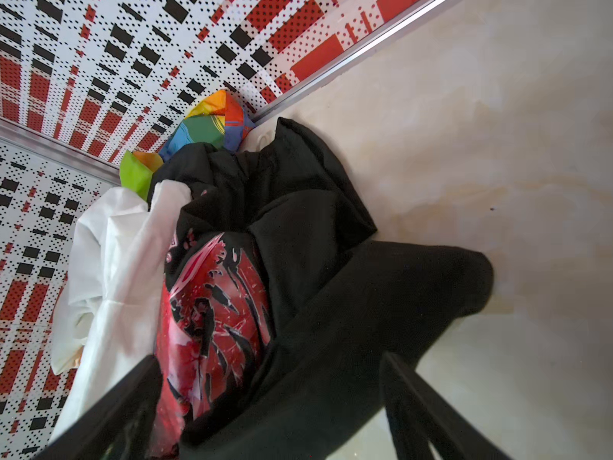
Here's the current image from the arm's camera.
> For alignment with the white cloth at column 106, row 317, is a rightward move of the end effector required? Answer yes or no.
no
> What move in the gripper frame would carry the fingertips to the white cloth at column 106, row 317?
111 mm to the left, 43 mm down, 69 mm forward
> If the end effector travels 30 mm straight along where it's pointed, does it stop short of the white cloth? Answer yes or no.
yes
